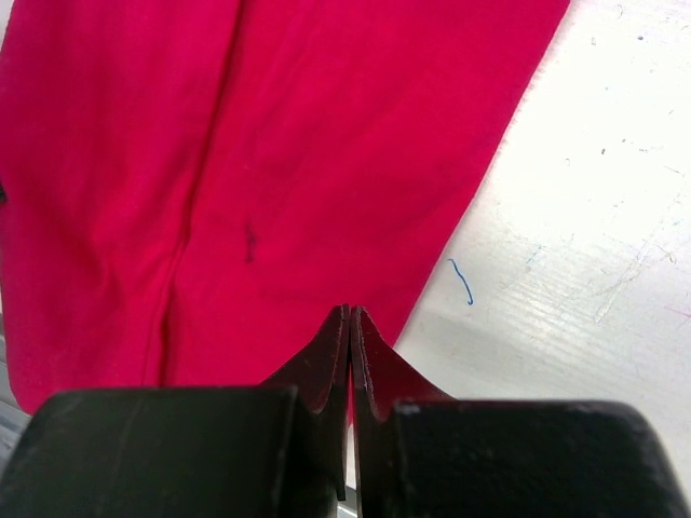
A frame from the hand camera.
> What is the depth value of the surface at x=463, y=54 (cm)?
It's roughly 16.9 cm from the lens.
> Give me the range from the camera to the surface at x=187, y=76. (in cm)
Its depth is about 19.3 cm.
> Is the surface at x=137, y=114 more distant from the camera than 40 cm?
No
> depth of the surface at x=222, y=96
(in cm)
I'd estimate 19.4 cm.
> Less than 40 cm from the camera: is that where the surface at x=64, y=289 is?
Yes
